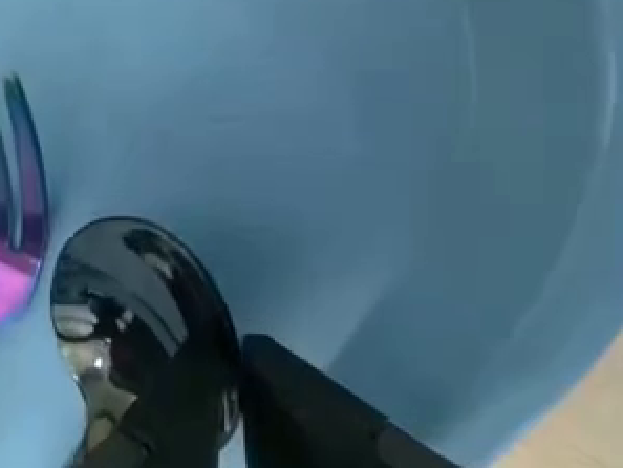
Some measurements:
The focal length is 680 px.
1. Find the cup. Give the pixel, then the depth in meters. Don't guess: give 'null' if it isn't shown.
null
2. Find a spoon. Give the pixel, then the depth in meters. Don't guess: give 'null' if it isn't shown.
(133, 317), 0.113 metres
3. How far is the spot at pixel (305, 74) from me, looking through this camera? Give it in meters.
About 0.102 metres.
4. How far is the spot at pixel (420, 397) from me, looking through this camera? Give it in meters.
It's roughly 0.116 metres from the lens.
